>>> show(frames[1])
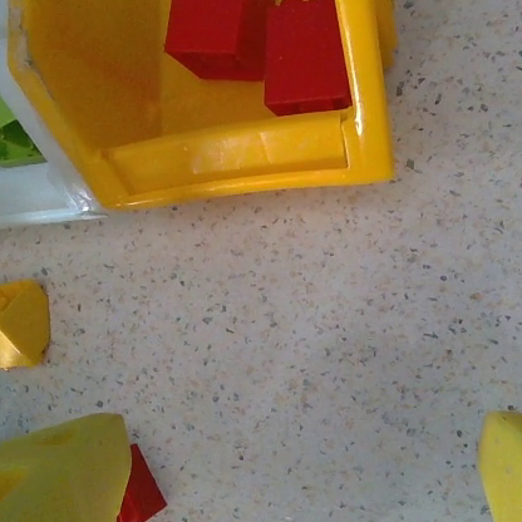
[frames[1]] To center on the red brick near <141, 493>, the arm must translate left.
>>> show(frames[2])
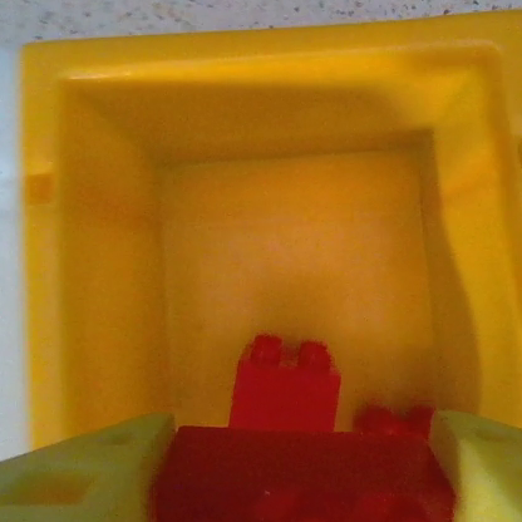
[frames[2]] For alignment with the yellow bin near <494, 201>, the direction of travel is right.
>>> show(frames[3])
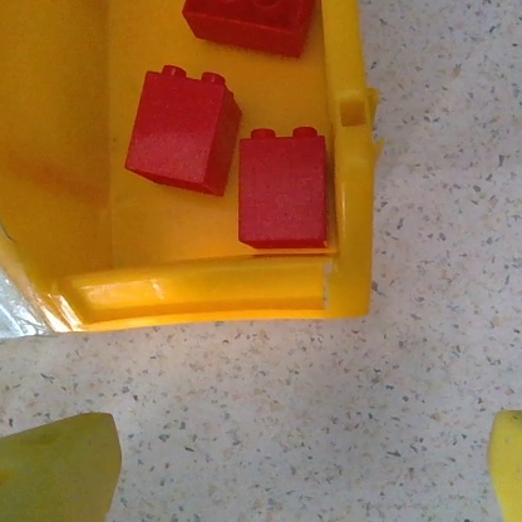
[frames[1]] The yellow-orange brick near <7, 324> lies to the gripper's left.
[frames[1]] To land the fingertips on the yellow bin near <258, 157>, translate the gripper two centimetres to the left, three centimetres up and eleven centimetres forward.
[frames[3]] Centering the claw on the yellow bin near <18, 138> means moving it nine centimetres to the left and four centimetres up.
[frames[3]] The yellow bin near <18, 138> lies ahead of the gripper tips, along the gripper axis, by nine centimetres.
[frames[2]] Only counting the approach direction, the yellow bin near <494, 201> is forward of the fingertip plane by five centimetres.
